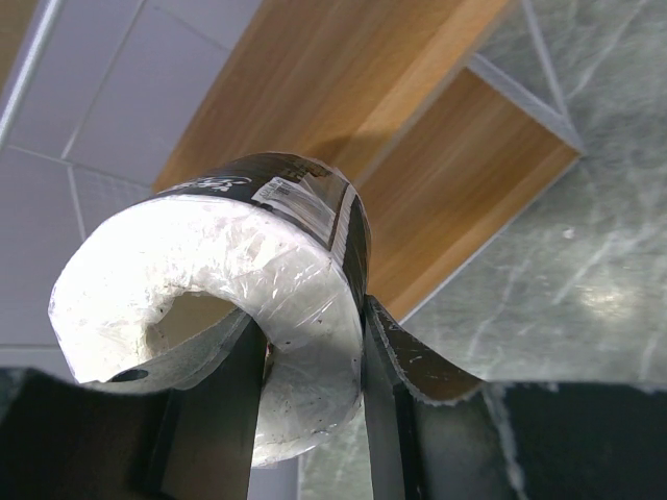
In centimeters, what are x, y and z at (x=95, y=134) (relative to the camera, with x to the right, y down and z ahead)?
(-23.1, -11.5, 39.5)

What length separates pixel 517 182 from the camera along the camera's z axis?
411 mm

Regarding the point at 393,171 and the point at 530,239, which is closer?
the point at 530,239

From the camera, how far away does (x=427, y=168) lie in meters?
0.478

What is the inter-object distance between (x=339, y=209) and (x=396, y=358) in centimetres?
7.7

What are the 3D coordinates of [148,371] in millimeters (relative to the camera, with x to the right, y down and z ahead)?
(-35, 22, 76)

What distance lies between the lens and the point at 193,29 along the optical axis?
49.3 centimetres

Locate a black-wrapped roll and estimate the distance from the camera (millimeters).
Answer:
(208,293), 120 millimeters

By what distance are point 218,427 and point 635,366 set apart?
389 mm

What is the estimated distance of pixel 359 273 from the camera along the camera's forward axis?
13.8 cm

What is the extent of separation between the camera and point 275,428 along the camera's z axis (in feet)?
0.441

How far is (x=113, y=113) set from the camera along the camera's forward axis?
41.0cm

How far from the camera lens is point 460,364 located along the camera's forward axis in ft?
1.421

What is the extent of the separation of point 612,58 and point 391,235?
279mm

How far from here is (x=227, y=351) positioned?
0.089 metres

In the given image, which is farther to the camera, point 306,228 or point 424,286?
point 424,286

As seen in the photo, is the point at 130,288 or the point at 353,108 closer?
the point at 130,288

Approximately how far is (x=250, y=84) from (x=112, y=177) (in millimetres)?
189
